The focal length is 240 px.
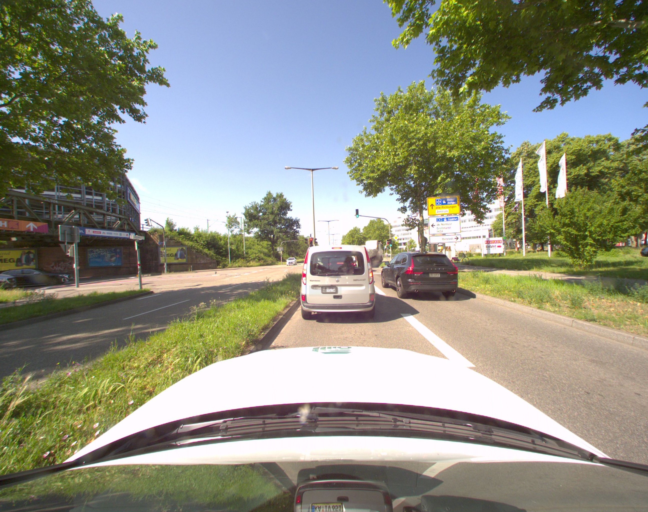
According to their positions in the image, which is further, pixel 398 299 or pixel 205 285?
pixel 205 285

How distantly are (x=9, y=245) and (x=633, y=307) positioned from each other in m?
52.7

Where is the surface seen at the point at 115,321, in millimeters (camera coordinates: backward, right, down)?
(-6919, -6082, 1879)

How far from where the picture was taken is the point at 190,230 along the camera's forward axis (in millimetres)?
46212

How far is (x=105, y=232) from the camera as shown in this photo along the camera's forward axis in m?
31.3

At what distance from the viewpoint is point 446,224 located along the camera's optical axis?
50.1 feet

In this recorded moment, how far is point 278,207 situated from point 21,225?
50914mm

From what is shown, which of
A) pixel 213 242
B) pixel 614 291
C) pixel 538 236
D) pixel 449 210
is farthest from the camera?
pixel 213 242

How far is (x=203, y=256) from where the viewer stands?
41.6m

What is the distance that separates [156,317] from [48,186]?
1089 centimetres

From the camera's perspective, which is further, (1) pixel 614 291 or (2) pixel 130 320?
(1) pixel 614 291

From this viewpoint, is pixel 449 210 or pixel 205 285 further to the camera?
pixel 205 285

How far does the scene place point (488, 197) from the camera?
14303 mm

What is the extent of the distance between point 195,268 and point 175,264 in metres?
2.93

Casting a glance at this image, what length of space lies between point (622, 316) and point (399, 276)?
17.0ft

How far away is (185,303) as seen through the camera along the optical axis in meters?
9.22

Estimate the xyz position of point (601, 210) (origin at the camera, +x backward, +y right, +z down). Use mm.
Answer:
(-14547, 16395, -2620)

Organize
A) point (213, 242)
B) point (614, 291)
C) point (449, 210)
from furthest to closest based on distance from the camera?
point (213, 242)
point (449, 210)
point (614, 291)

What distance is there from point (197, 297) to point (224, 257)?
3740cm

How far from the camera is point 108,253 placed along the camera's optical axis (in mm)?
34882

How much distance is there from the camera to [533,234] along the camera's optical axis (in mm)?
16635

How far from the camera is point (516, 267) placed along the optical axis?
17317 millimetres

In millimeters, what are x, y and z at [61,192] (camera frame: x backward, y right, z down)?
(-11673, -12847, -2926)
